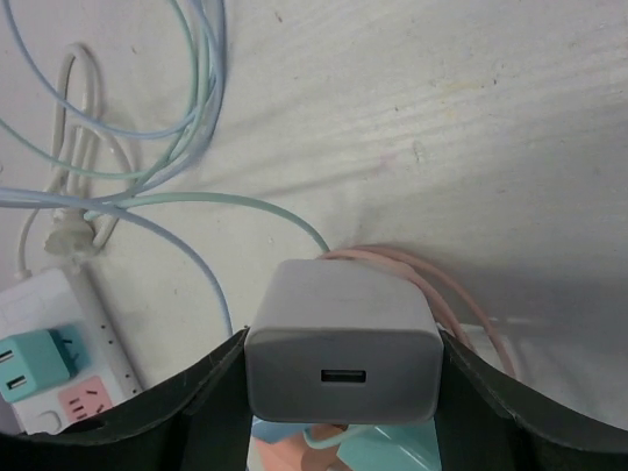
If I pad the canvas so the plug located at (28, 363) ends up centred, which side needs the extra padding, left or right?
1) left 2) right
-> 1
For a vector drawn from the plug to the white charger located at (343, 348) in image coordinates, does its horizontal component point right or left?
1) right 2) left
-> 1
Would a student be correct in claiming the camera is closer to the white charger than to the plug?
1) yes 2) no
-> 1
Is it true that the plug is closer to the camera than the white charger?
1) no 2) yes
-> 1
